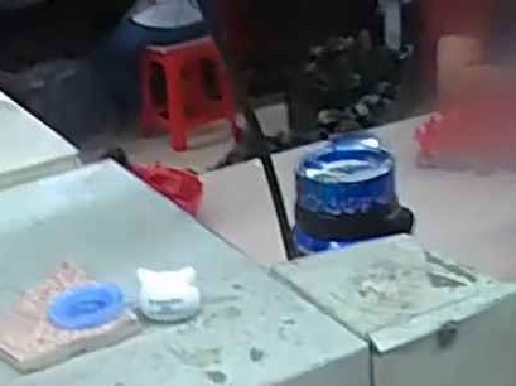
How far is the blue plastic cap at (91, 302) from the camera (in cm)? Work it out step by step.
Opposite edges: (48, 314), (124, 297)
Real span ≈ 3.3 cm
Apparent span = sqrt((124 - 48)^2 + (314 - 297)^2) = 78 px
Focal length ≈ 830 px
Distance = focal length * real span / apparent span = 830 * 3.3 / 78 = 35.1 cm
